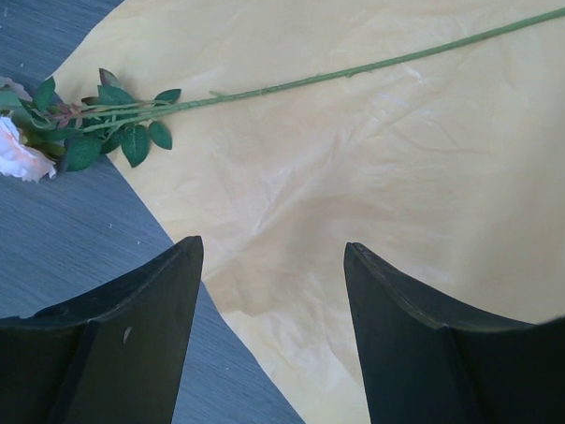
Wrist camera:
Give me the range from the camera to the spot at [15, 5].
0.394m
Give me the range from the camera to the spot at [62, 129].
0.340m
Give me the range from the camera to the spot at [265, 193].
0.329m
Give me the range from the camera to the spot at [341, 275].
0.301m
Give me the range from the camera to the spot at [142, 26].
0.363m
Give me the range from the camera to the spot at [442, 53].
0.309m
